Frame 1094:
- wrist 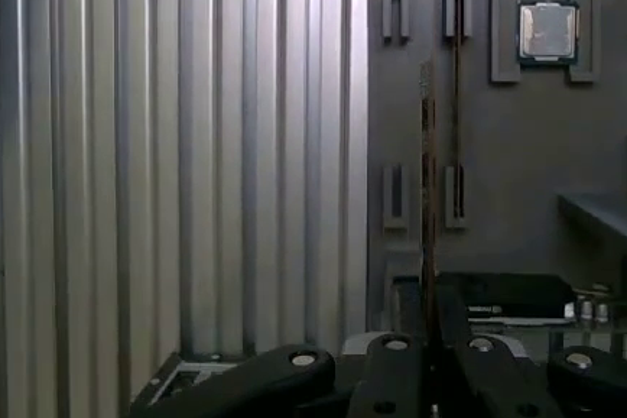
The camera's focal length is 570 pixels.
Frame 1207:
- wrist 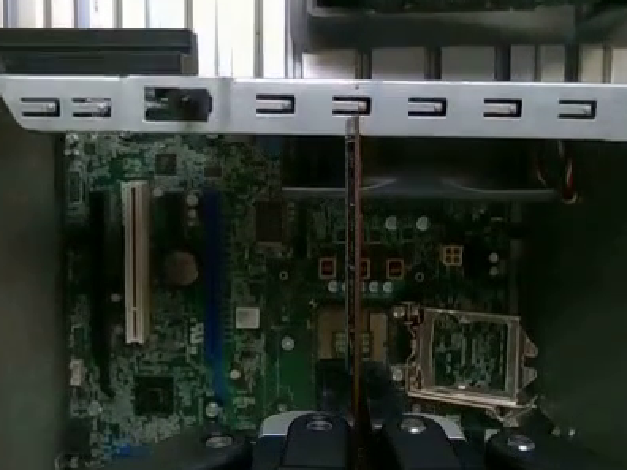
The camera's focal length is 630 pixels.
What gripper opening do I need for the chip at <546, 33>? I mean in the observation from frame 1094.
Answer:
32 mm
